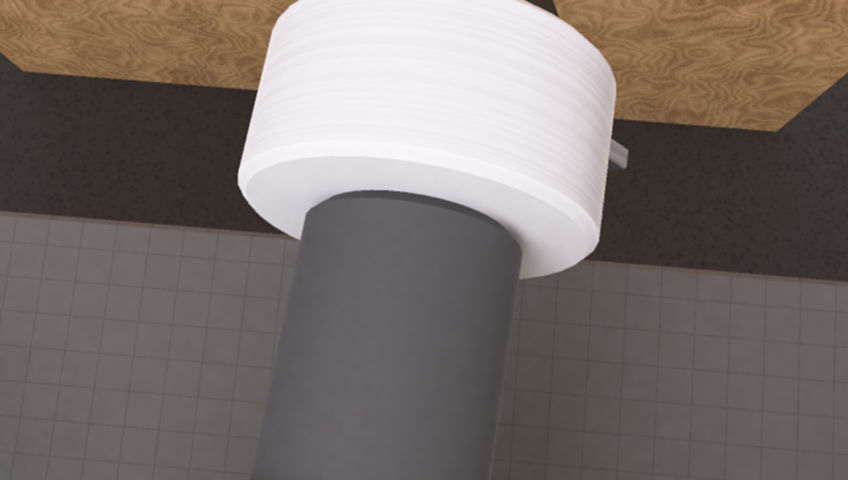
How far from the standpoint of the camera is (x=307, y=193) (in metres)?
0.21

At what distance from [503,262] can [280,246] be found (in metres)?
0.16

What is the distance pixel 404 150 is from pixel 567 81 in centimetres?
3.9

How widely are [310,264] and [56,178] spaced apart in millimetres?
1066

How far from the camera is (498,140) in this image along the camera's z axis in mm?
189

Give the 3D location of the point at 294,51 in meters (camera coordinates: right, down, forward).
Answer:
(-0.026, -0.039, 0.206)

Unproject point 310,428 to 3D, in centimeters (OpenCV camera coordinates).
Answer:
(-2.1, 3.5, 18.9)

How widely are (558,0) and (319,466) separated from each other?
74.4cm

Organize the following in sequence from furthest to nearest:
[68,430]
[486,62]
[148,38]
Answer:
[148,38]
[68,430]
[486,62]

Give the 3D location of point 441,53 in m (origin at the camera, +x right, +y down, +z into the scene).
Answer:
(0.003, -0.036, 0.192)

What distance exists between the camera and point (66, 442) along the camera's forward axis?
0.34 m

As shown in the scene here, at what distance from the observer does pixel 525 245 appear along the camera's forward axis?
0.732 feet

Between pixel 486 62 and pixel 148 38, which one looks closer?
pixel 486 62

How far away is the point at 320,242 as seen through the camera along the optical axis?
8.05 inches

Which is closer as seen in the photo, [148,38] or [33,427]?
[33,427]

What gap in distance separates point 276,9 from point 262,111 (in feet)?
2.53

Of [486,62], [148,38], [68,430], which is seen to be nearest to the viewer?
[486,62]

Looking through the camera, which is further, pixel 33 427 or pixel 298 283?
pixel 33 427

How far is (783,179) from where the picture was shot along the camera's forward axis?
3.854 ft

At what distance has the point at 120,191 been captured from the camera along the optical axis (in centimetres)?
118.2

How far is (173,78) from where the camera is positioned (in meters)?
1.19

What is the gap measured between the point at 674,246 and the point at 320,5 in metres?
1.01

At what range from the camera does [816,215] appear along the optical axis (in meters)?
1.17
